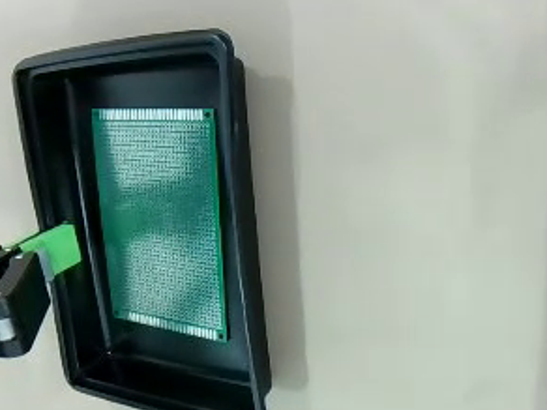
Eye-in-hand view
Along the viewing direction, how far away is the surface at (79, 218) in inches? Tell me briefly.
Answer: Somewhere near 14.4 inches.
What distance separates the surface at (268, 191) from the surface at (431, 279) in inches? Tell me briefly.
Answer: Close to 3.3 inches.
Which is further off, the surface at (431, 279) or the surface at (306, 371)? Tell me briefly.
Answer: The surface at (306, 371), I'd say.
